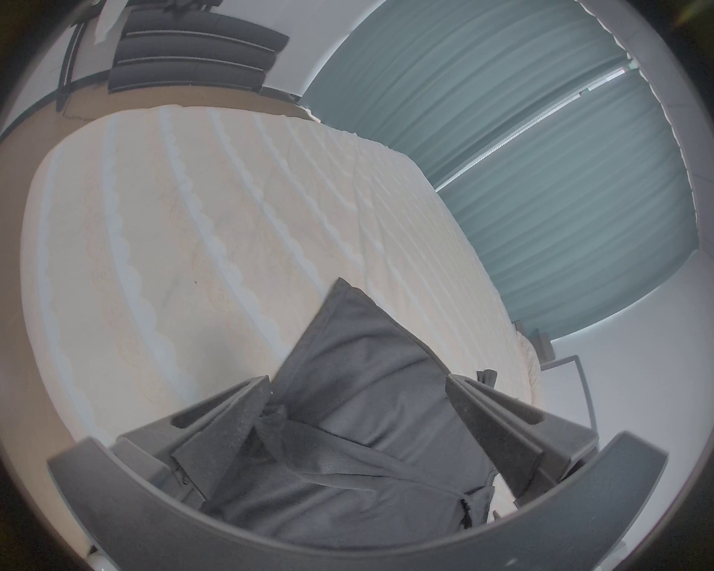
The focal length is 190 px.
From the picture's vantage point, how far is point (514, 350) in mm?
894

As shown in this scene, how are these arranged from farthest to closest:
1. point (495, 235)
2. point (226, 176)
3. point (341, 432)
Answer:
point (495, 235), point (226, 176), point (341, 432)

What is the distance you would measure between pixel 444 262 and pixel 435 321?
0.258m

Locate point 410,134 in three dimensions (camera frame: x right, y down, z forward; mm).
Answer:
(402, -1145, 1195)

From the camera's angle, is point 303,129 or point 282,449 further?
point 303,129

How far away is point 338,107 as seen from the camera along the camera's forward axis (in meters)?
1.323

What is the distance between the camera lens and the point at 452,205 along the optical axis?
4.314 ft

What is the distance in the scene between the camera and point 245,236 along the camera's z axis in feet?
0.568

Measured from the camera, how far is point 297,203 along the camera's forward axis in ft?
0.794

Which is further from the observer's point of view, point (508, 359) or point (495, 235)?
point (495, 235)

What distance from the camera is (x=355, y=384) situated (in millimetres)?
176

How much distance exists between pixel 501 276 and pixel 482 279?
704 millimetres

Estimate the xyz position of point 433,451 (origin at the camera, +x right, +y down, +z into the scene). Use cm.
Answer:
(10.5, 22.9, 20.5)

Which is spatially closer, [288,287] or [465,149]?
[288,287]

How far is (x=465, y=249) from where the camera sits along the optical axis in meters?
0.899

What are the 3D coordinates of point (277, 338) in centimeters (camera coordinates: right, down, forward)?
(-6.9, 4.6, 15.5)

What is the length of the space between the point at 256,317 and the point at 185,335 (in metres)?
0.059

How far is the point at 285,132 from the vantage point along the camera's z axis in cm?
29.0

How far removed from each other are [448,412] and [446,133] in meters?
1.614

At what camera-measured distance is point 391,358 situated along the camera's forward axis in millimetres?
222

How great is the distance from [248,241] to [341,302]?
115 millimetres

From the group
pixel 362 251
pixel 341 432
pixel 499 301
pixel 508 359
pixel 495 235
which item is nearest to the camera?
pixel 341 432

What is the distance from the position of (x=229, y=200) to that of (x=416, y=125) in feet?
5.184
